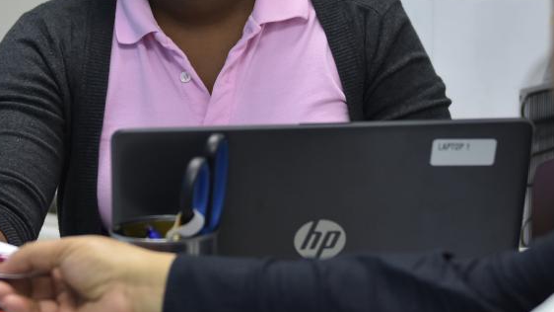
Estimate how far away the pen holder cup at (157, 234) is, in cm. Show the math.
Edges: (112, 229), (216, 238)
True size across the view ≈ 9.6 cm
Apparent size = √((216 - 112)² + (238 - 229)²) = 104 px
Focal length ≈ 1260 px
Depth = focal length × true size / apparent size = 1260 × 9.6 / 104 = 116.3 cm
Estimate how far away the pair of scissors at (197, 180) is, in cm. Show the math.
Edges: (218, 133), (192, 238)
True size across the view ≈ 9.8 cm
Apparent size = √((218 - 192)² + (238 - 133)²) = 108 px
Depth = focal length × true size / apparent size = 1260 × 9.8 / 108 = 114.3 cm
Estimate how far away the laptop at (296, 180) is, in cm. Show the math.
Edges: (110, 188), (529, 180)
True size across the view ≈ 39.3 cm
Apparent size = √((529 - 110)² + (188 - 180)²) = 419 px
Depth = focal length × true size / apparent size = 1260 × 39.3 / 419 = 118.2 cm
